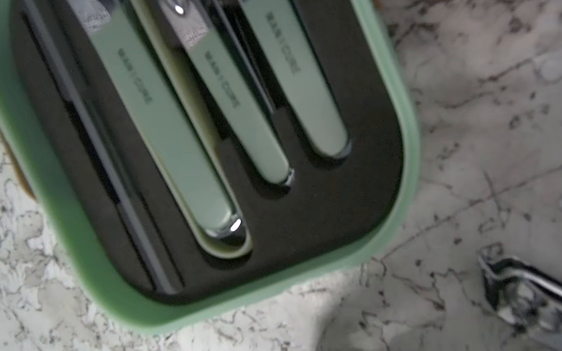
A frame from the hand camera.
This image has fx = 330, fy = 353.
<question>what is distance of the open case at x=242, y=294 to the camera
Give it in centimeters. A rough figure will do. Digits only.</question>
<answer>9</answer>
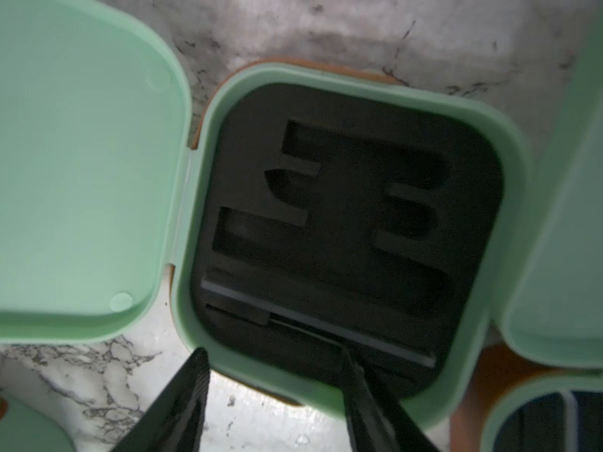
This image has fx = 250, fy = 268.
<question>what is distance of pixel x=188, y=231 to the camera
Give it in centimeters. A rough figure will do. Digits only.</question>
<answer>9</answer>
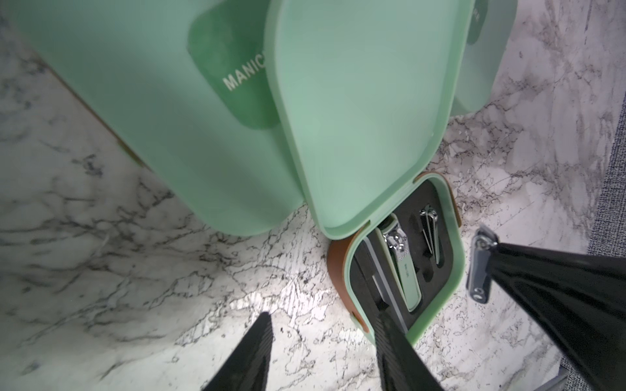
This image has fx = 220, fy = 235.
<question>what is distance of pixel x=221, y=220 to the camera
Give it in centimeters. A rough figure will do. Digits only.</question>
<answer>8</answer>
